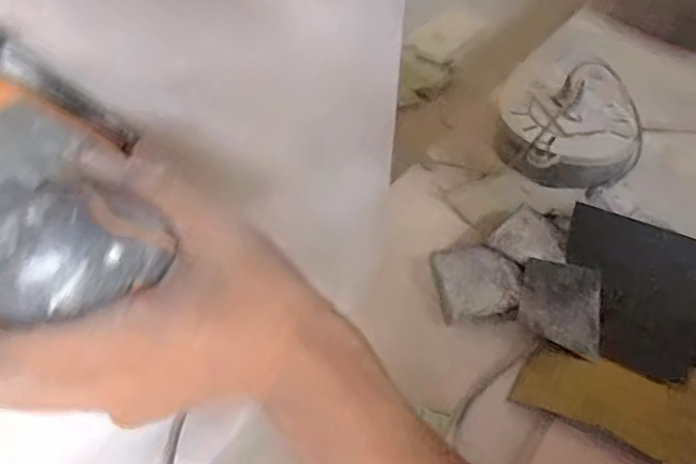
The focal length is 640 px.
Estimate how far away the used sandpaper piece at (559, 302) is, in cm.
80.8
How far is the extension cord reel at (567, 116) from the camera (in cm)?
104.9
